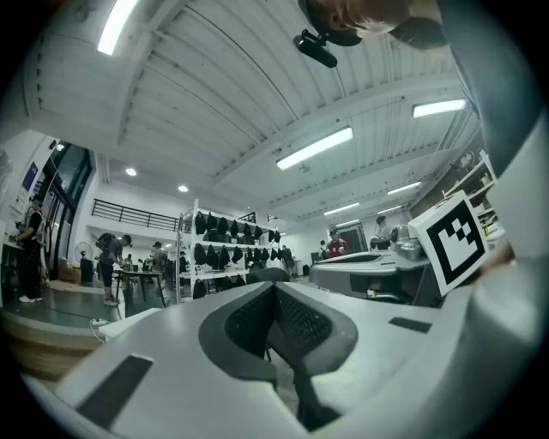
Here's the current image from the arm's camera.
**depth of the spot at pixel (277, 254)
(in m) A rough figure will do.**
2.8

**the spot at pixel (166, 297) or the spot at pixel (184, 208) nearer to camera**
spot at pixel (166, 297)

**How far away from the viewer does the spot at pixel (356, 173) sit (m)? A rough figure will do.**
2.9

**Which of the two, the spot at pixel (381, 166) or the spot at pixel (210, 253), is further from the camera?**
spot at pixel (381, 166)

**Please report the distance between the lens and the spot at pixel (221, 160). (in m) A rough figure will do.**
2.2

